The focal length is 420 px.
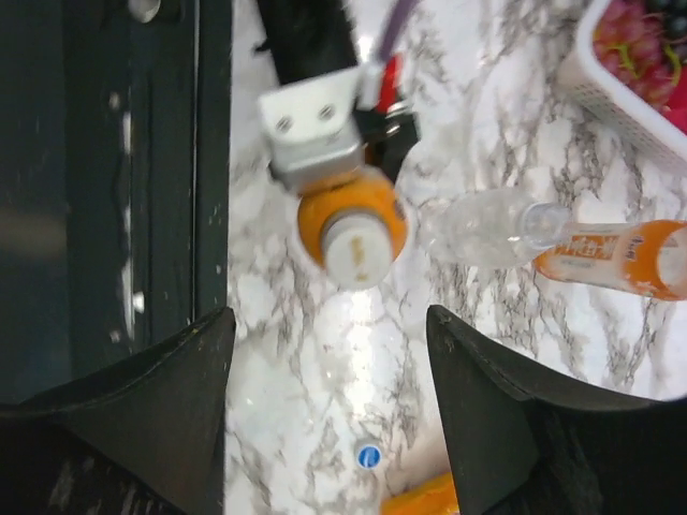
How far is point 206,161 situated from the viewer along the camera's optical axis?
44.1 centimetres

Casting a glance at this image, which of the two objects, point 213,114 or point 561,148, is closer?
point 213,114

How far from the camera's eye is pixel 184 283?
0.446 metres

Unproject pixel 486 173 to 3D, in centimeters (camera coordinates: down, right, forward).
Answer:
(-9.7, 15.7, 47.0)

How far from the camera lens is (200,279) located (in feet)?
1.474

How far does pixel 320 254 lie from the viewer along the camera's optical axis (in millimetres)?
213

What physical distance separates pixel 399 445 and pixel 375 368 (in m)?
0.097

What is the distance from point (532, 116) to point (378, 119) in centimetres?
35.7

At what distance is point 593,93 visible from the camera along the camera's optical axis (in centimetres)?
42.1

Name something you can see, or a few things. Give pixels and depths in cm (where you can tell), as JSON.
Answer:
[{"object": "clear bottle", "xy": [480, 227]}, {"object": "blue cap", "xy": [368, 458], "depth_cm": 47.5}, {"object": "capped bottle", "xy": [355, 227], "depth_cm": 18.0}]

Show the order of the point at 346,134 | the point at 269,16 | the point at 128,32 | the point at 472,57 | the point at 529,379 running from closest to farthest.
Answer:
the point at 529,379, the point at 346,134, the point at 269,16, the point at 128,32, the point at 472,57

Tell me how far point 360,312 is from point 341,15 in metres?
0.302

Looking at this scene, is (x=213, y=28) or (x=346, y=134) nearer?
(x=346, y=134)

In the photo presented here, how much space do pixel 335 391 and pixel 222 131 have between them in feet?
1.003

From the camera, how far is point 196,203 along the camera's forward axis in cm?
44.3

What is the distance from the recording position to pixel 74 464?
0.206ft

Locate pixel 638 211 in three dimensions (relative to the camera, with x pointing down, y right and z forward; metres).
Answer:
(-0.057, 0.345, 0.493)

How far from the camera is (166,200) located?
0.437m
